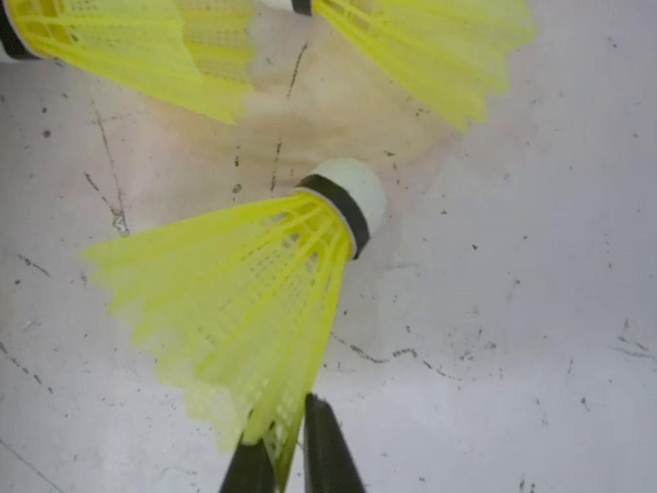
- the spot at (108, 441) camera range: 13 cm
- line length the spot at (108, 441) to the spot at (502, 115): 16 cm
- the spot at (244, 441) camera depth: 8 cm
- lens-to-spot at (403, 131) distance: 15 cm
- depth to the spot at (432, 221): 15 cm
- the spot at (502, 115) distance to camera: 15 cm
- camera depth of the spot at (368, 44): 12 cm
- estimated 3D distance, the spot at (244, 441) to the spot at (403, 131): 10 cm
